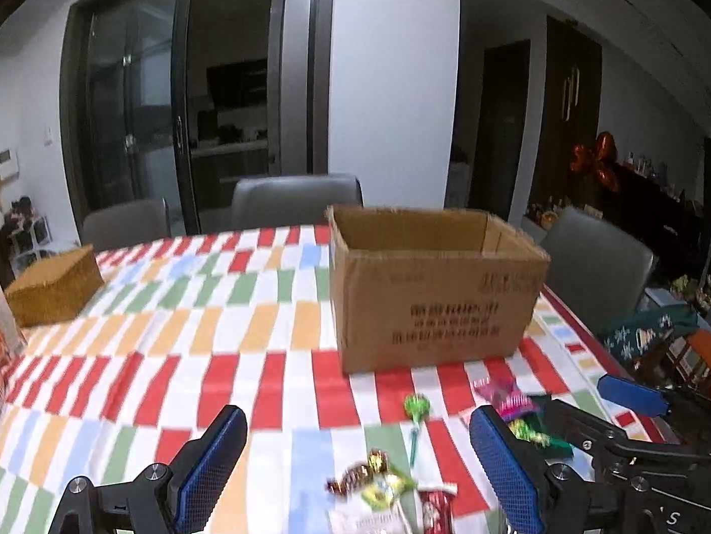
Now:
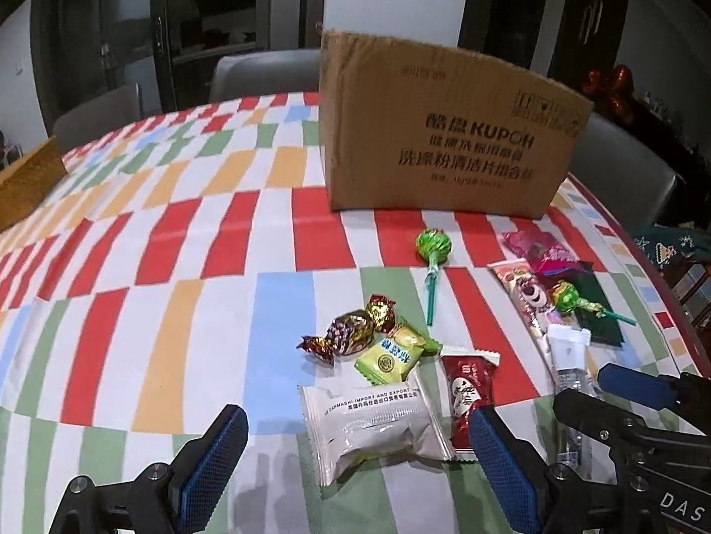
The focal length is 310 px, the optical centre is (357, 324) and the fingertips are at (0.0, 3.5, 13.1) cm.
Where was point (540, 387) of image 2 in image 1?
[489, 501]
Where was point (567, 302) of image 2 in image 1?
[518, 437]
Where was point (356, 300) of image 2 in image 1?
[361, 452]
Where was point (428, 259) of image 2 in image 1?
[412, 418]
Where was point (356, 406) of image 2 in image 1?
[360, 523]
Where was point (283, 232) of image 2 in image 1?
[307, 394]
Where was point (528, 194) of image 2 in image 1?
[498, 342]
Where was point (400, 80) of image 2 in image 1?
[390, 286]
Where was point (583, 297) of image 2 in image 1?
[533, 430]
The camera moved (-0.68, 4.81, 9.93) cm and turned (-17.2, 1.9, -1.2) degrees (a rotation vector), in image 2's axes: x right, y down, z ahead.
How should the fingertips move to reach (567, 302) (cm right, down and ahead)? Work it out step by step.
In image 1: (518, 437)
Lens distortion: too large to triangulate
Depth ≈ 19.3 cm
Right of the camera ≈ 15.7 cm
Down from the camera ≈ -1.6 cm
From the fingertips = (right, down, depth) − fingertips = (15.7, -1.6, 19.3) − (0.0, 3.5, 13.1) = (15.7, -5.1, 6.2) cm
Is that point where the fingertips would close? no
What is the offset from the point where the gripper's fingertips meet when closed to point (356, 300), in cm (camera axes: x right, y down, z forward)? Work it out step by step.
In image 1: (361, 452)
Lens distortion: too large to triangulate
Depth ≈ 19.8 cm
Right of the camera = (x − centre x) × depth / focal length = (356 − 357) × 19.8 / 310 = -0.1 cm
Down from the camera = (y − centre y) × depth / focal length = (300 − 324) × 19.8 / 310 = -1.5 cm
From the fingertips = (right, down, depth) − fingertips = (-0.1, -1.5, 19.8) − (0.0, 3.5, 13.1) = (-0.1, -5.0, 6.7) cm
Is that point where the fingertips would close? no
